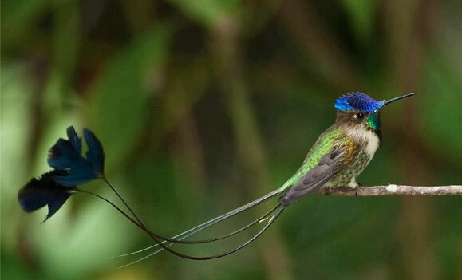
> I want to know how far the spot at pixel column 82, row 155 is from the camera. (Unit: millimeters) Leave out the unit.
452
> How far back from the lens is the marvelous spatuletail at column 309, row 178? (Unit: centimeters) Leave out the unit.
44.8
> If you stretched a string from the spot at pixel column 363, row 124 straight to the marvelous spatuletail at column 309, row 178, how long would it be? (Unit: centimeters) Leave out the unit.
3.5
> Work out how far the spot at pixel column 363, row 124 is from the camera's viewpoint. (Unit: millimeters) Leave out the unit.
461
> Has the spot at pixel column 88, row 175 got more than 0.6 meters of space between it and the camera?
No.
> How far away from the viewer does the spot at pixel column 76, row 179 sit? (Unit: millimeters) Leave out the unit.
440
